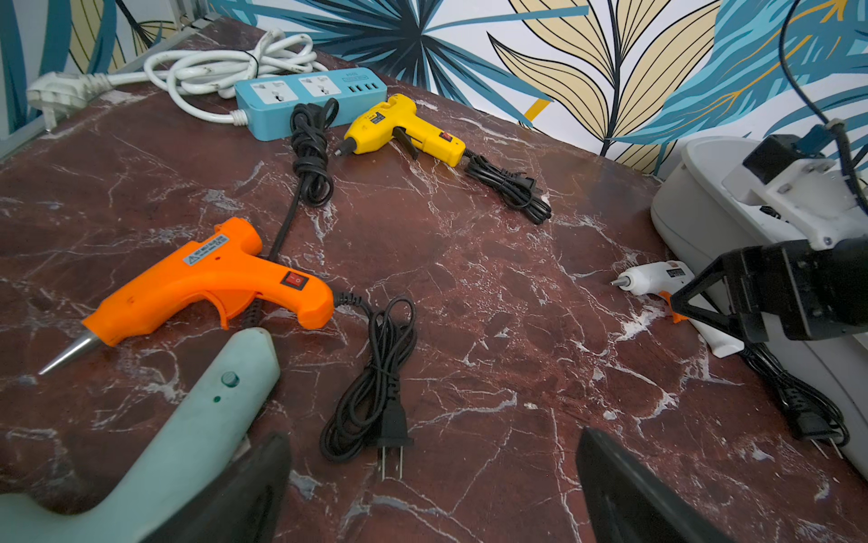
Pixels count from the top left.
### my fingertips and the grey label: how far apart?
Approx. 198 mm.

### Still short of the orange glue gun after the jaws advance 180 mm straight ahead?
No.

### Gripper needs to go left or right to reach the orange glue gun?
Left.

